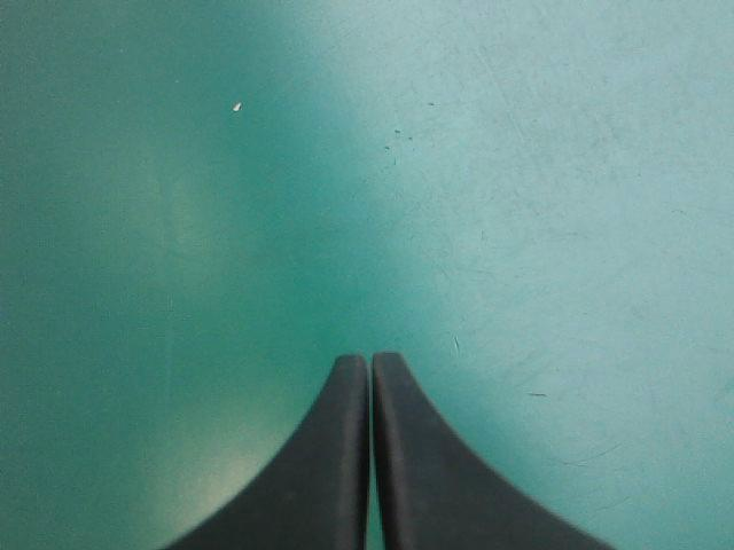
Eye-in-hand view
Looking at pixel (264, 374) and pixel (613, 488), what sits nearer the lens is pixel (613, 488).
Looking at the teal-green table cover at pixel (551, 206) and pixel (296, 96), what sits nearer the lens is the teal-green table cover at pixel (551, 206).
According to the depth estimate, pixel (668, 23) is 365 millimetres from the camera.
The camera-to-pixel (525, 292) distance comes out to 335 millimetres.
